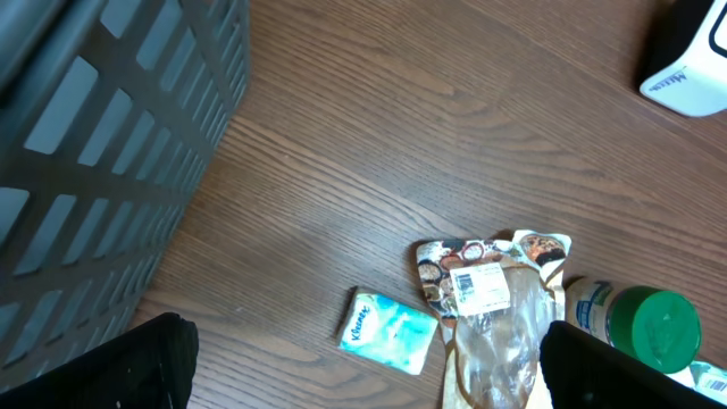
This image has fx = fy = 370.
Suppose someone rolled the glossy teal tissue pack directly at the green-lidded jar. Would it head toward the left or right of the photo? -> Right.
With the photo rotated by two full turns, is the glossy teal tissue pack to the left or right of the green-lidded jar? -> Left.
